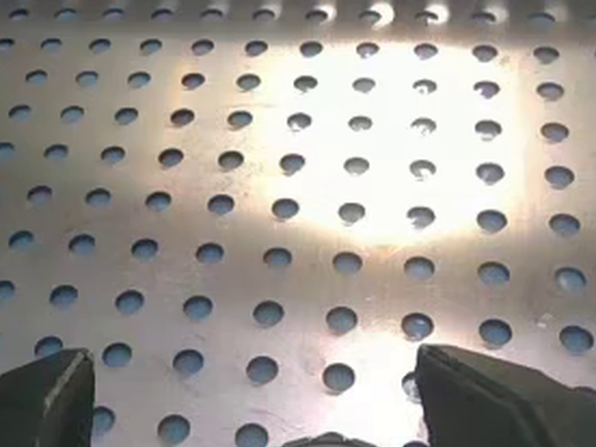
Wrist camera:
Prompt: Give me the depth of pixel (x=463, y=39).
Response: 9.4in or so.

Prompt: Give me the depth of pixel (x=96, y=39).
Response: 9.7in or so.

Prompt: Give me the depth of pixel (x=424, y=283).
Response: 7.3in or so.

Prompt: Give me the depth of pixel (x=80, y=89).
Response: 9.1in or so.

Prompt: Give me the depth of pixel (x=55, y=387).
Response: 3.2in or so.

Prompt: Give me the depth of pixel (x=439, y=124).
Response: 8.6in or so.

